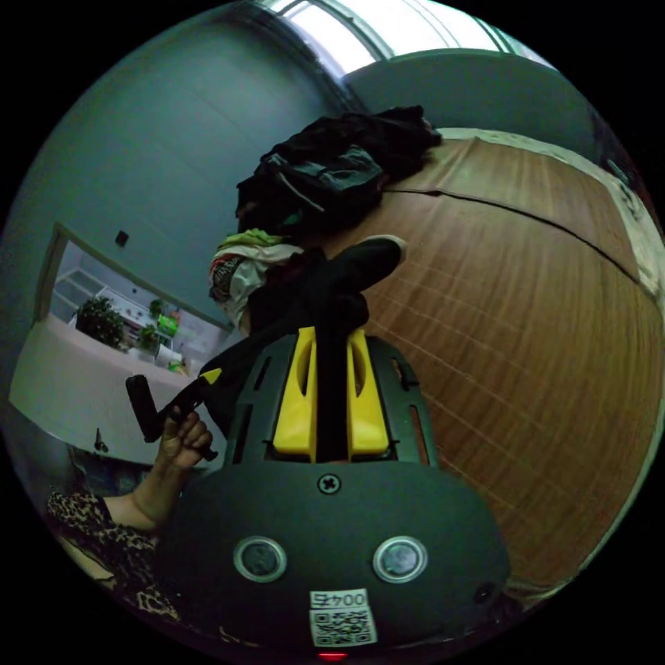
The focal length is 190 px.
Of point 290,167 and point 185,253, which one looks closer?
point 290,167

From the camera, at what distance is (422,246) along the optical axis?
16.45 inches

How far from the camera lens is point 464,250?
1.166 ft

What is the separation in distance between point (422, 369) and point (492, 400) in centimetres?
13.4

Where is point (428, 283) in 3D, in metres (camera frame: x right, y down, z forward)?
(0.211, -0.114, 0.378)

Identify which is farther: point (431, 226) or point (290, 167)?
point (290, 167)

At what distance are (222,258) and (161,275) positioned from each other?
1048mm

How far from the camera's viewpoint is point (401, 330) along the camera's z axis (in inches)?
14.64

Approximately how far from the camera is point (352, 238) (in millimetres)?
560

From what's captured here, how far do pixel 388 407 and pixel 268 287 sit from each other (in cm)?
64.2

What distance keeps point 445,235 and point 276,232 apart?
598 mm

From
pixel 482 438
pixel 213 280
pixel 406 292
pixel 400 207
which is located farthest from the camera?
pixel 213 280

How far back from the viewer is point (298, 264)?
60.0 centimetres

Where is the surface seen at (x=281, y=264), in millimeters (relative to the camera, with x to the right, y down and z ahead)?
(-172, -254, 645)

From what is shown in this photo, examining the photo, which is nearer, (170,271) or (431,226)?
(431,226)

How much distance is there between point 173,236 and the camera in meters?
1.060

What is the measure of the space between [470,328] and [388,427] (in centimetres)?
33.6

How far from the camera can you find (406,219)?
0.477 metres

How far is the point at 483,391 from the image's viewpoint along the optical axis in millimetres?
252

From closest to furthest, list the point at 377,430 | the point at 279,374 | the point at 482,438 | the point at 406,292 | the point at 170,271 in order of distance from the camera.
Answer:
1. the point at 377,430
2. the point at 279,374
3. the point at 482,438
4. the point at 406,292
5. the point at 170,271

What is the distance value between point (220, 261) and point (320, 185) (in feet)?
1.563

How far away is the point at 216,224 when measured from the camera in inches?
47.48

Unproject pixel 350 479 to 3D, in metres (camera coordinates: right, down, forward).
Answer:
(0.006, 0.040, 0.045)
